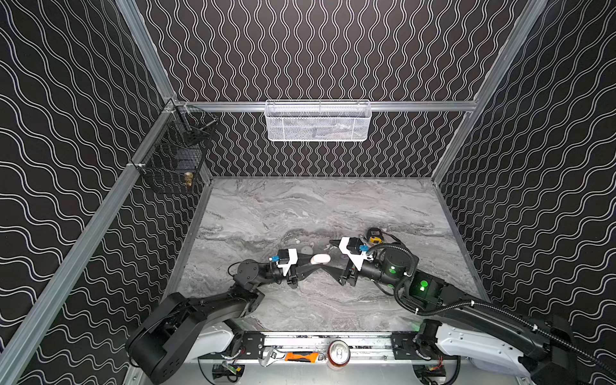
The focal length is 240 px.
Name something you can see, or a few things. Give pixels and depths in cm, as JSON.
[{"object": "brass object in basket", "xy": [187, 175], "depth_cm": 83.8}]
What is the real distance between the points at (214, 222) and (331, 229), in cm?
52.0
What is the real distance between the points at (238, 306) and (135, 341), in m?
0.21
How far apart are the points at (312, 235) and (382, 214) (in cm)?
34.2
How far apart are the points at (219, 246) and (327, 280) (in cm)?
45.8
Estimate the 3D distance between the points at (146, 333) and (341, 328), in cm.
57.1
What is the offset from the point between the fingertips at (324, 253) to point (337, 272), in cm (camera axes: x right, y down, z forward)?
2.6, 3.4, -6.4
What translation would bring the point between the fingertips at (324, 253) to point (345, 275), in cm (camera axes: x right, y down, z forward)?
4.5, 3.7, -7.7
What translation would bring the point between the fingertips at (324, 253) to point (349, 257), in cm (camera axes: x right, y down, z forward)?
5.3, -0.9, -9.2
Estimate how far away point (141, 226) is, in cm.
78.6
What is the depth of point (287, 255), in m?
0.60
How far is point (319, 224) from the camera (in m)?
1.06
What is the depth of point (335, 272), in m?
0.59
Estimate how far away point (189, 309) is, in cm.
47.7
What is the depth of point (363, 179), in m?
1.24
